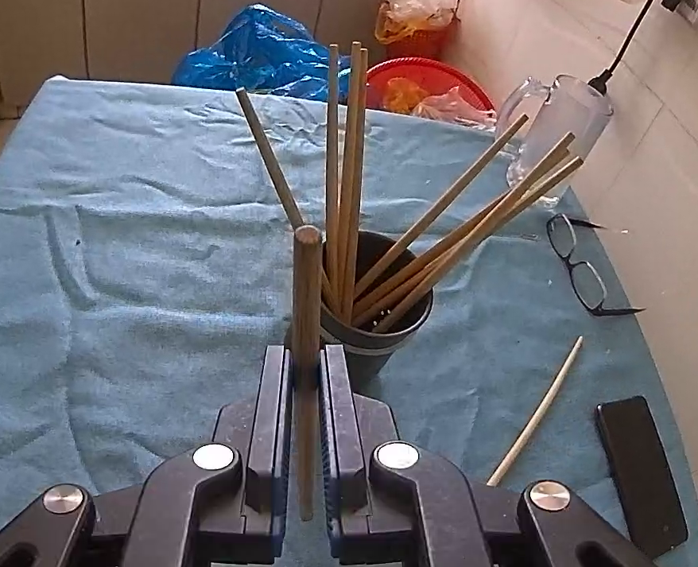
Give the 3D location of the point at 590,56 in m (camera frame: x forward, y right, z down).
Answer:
(0.706, 0.428, -0.378)

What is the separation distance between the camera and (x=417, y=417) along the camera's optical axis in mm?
364

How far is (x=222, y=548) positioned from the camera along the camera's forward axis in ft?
0.224

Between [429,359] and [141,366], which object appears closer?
[141,366]

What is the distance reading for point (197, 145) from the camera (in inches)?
18.89

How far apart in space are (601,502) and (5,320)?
1.661ft

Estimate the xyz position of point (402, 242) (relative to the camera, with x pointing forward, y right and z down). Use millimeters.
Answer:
(318, 35, -26)

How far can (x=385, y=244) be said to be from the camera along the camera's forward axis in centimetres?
32.8

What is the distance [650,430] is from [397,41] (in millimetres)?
1108

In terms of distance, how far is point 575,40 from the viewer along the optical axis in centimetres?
73.6

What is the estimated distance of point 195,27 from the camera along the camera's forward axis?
1.268 meters

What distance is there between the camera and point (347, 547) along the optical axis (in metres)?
0.069

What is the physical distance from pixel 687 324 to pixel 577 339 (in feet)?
0.814

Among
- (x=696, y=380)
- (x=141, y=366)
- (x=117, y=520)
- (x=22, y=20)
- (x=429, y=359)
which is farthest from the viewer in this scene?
(x=22, y=20)

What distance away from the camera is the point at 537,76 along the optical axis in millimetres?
865

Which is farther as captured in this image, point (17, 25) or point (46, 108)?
point (17, 25)

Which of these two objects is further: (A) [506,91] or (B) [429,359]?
(A) [506,91]

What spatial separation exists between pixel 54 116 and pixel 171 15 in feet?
3.284

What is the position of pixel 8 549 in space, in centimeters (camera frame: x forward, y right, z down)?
(4.9, -4.7, 4.0)

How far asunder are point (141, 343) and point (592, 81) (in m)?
0.735

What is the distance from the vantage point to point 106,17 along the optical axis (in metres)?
1.177

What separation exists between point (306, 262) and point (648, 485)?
1.402 ft

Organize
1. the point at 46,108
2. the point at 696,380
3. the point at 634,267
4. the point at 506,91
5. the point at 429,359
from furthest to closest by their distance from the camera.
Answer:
1. the point at 506,91
2. the point at 634,267
3. the point at 696,380
4. the point at 46,108
5. the point at 429,359
